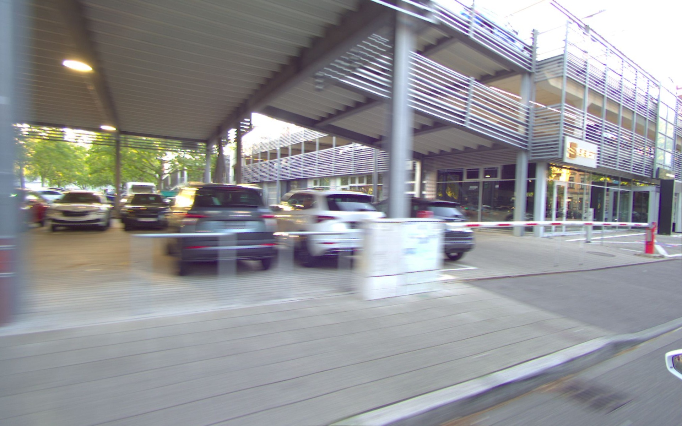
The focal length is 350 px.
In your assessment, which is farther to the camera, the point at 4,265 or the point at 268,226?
the point at 268,226

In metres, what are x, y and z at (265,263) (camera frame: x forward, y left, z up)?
(6.45, 1.44, -0.85)

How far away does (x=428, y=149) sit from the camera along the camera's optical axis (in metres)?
19.4

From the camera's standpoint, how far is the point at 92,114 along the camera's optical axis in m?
18.4

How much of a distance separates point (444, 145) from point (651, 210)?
1437 centimetres

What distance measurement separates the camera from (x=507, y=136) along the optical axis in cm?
1480

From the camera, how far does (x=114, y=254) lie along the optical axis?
7.89 m

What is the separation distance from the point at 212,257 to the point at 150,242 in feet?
17.1

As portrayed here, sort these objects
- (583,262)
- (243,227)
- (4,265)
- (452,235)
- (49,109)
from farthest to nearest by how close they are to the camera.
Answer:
(49,109), (583,262), (452,235), (243,227), (4,265)

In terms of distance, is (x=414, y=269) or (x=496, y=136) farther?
(x=496, y=136)

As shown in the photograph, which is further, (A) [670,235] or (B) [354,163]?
(B) [354,163]

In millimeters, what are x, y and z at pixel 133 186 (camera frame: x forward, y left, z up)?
(35538, 21311, 2886)

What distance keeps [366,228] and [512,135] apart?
12.7m

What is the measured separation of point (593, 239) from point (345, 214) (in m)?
11.9

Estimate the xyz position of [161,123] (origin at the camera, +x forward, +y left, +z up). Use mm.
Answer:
(19987, 10416, 5053)

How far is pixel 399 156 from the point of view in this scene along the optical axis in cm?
607

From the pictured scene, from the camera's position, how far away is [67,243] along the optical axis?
9300mm

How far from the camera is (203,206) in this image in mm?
5566

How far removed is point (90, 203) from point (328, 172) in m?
17.6

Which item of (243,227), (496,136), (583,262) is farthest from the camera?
(496,136)

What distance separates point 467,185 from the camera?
3805cm

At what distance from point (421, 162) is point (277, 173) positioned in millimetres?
19574

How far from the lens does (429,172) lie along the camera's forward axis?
20191 mm
